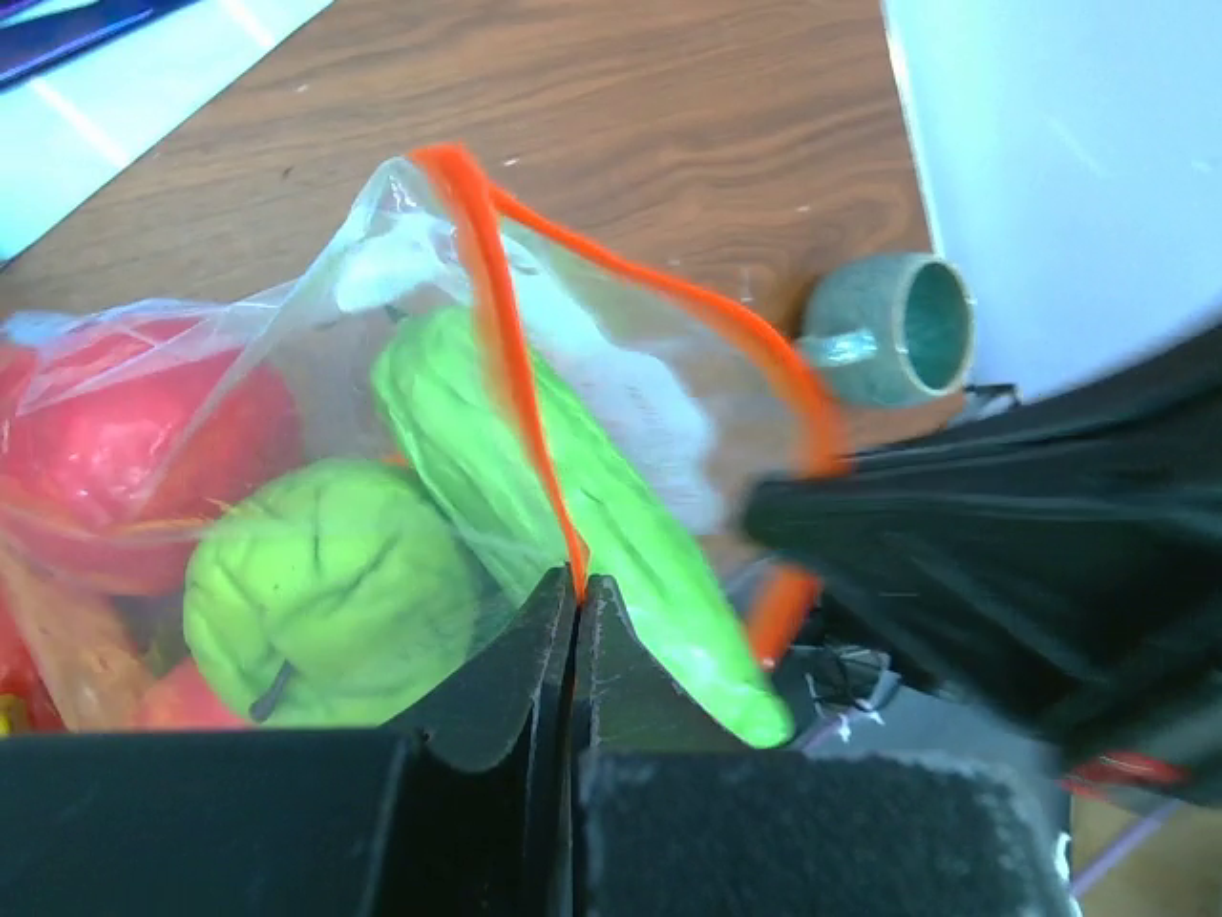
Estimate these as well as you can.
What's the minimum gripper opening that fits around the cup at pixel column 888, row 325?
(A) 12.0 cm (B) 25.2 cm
A
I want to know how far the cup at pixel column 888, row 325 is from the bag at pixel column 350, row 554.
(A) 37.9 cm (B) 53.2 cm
A
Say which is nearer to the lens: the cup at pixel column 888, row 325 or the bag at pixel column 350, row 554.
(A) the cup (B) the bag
B
